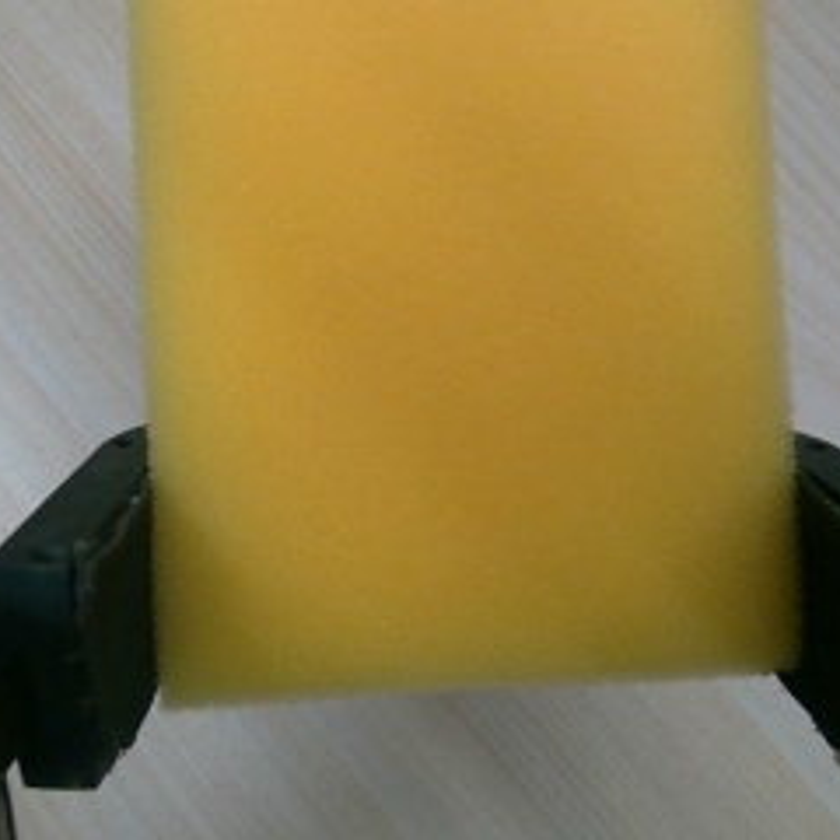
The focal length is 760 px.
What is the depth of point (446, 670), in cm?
7.9
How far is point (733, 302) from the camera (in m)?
0.079
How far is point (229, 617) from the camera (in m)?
0.080
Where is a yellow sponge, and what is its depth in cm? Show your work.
Position in the image: (470, 456)
Opposite edges: (147, 354), (777, 322)
Size in pixels = sqrt((777 - 147)^2 + (354 - 322)^2) = 631 px
Real size ≈ 6.7 cm
Distance = focal length * real size / size in pixels = 760 * 6.7 / 631 = 8.1 cm
